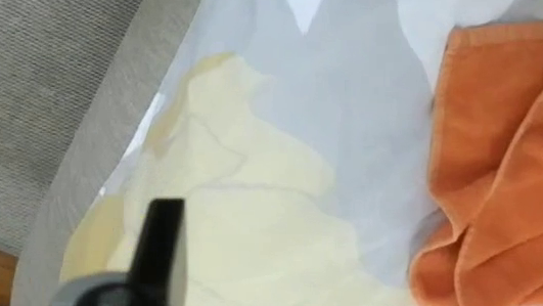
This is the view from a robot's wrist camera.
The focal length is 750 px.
**closer one? the bed covers at x=260, y=216 / point x=112, y=215**
It looks like the bed covers at x=260, y=216 is nearer.

**Of the two, point x=49, y=85 and point x=375, y=26, which is closest to the camera?**
Point x=375, y=26 is nearer.

**What distance separates point x=214, y=295 from the camera?**
594mm, roughly.

**What's the camera depth reading for point x=436, y=226?**
Around 598mm.

**How far from the bed covers at x=260, y=216 is point x=214, y=295?**
I get 75mm.

**Along the viewing direction, how far away is point x=508, y=141?**
It's about 572mm away.

**Find the distance between point x=346, y=50 and the camera.**
Point x=346, y=50 sits about 543mm away.

